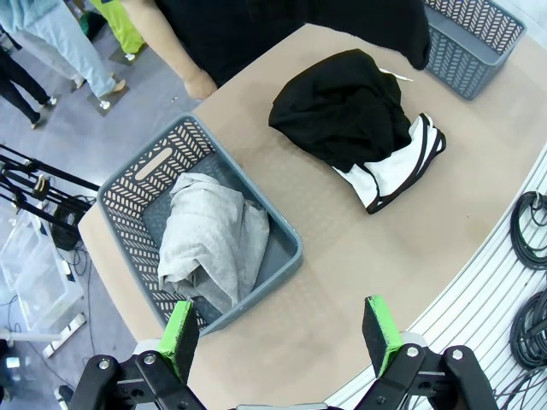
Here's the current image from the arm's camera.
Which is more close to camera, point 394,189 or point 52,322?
point 394,189
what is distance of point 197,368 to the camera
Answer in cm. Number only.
48.0
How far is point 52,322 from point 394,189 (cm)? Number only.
207.5
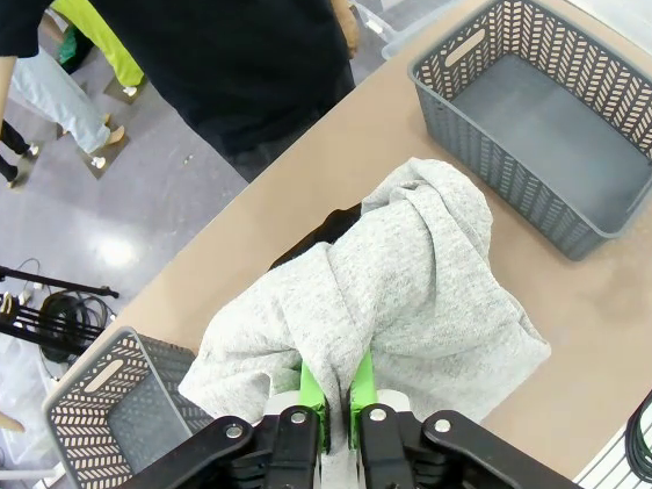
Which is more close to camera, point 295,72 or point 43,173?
point 295,72
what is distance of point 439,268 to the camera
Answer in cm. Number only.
14.3
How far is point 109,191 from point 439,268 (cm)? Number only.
216.8
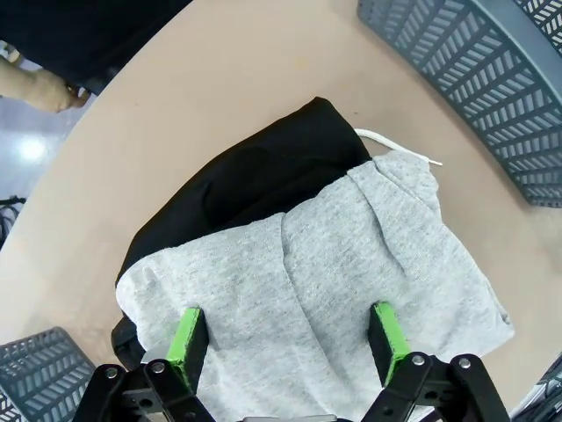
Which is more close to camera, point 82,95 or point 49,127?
point 82,95
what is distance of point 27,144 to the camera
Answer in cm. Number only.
120.8
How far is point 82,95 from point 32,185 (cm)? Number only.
118.5
